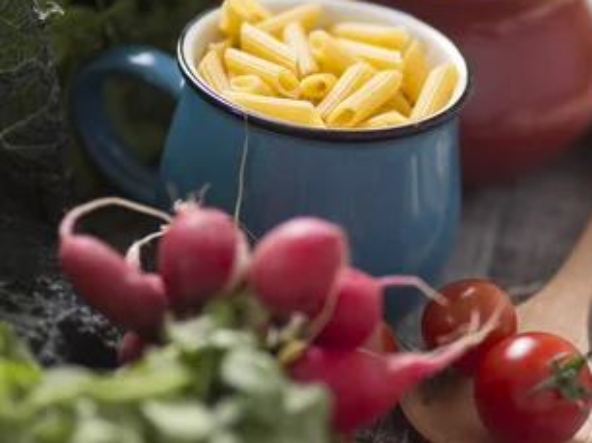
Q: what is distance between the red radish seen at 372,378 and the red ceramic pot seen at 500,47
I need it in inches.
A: Roughly 6.7 in.
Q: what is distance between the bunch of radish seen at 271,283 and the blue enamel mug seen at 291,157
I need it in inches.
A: Roughly 2.8 in.
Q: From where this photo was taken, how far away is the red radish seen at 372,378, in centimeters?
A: 56.9 cm from the camera.
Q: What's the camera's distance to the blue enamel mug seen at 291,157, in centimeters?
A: It's 62.0 cm away.
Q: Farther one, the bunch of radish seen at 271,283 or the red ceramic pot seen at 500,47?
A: the red ceramic pot
